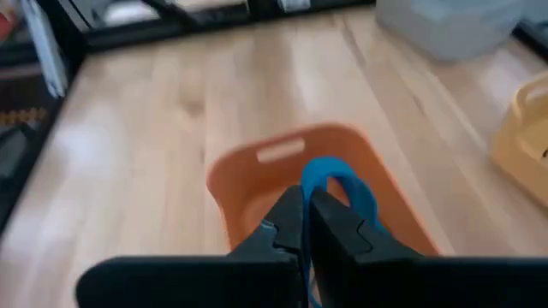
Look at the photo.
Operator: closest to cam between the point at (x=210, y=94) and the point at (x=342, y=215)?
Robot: point at (x=342, y=215)
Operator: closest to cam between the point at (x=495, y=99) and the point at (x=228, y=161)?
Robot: point at (x=228, y=161)
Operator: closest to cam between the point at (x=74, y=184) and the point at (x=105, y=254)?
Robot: point at (x=105, y=254)
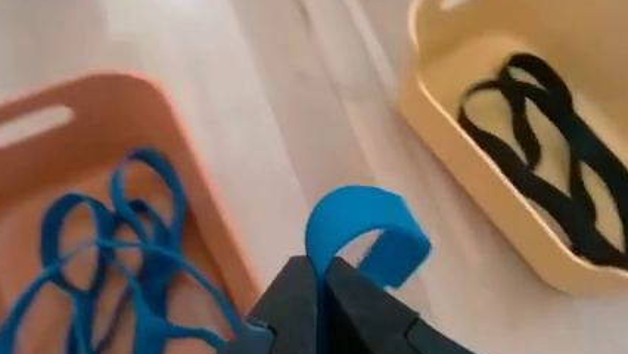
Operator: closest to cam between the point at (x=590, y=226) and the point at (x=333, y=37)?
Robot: point at (x=590, y=226)
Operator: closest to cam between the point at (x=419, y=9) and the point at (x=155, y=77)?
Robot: point at (x=419, y=9)
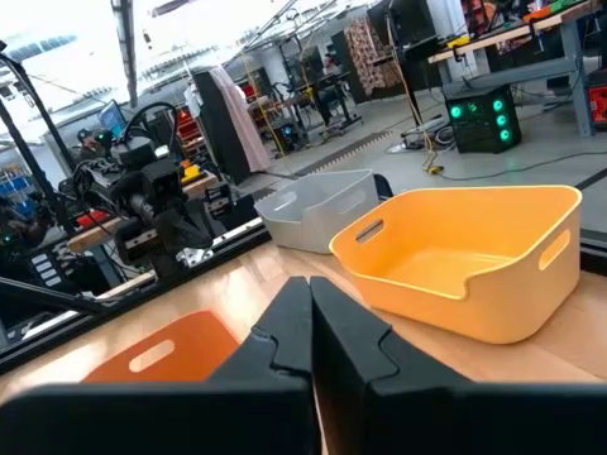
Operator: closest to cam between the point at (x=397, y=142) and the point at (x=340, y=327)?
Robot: point at (x=340, y=327)
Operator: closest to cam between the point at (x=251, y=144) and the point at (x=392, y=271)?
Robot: point at (x=392, y=271)
